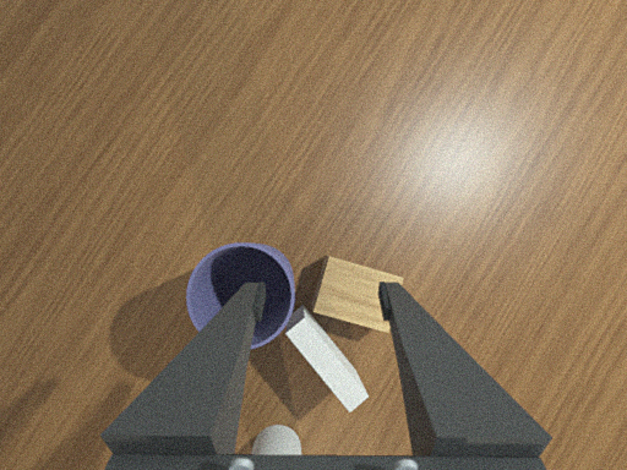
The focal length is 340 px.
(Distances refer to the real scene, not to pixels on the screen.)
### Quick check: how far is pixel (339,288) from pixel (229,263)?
11.0cm

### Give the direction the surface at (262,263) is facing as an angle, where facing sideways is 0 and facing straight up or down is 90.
90 degrees

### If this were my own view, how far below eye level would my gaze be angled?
86 degrees

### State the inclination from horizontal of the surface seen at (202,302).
90 degrees

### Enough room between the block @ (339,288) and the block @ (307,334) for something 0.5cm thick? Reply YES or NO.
YES

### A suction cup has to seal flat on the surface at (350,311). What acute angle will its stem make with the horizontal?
90 degrees

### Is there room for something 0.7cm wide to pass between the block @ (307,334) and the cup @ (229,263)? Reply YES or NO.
YES

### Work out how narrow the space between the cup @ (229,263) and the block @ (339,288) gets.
2.2cm

